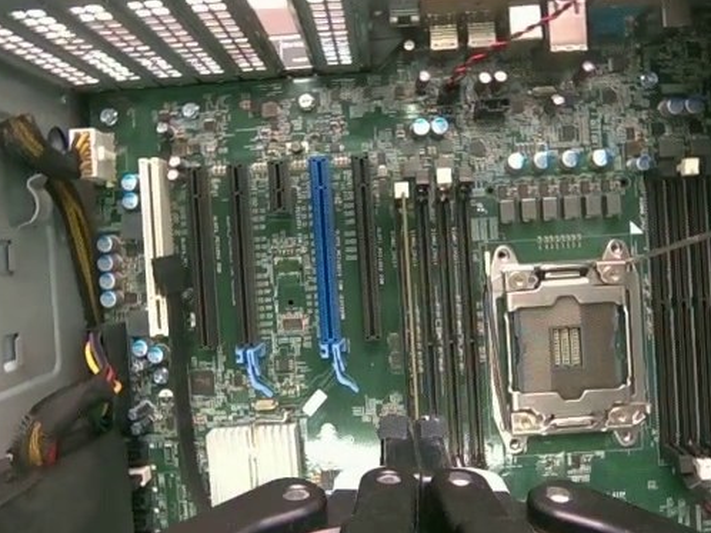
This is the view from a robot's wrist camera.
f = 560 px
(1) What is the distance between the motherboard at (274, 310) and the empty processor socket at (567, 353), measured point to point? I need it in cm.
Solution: They're about 15 cm apart.
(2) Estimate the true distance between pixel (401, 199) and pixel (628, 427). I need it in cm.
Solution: Straight line: 16 cm.
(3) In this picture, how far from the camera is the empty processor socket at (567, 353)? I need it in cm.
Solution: About 28 cm from the camera.
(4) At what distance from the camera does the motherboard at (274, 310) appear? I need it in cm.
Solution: Somewhere near 28 cm.
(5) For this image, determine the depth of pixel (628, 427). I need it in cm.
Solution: 28 cm or so.
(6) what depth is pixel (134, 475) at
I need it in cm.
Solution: That's 28 cm.
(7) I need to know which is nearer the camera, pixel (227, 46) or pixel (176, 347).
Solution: Pixel (227, 46).
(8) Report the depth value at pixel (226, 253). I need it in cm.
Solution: Approximately 28 cm.
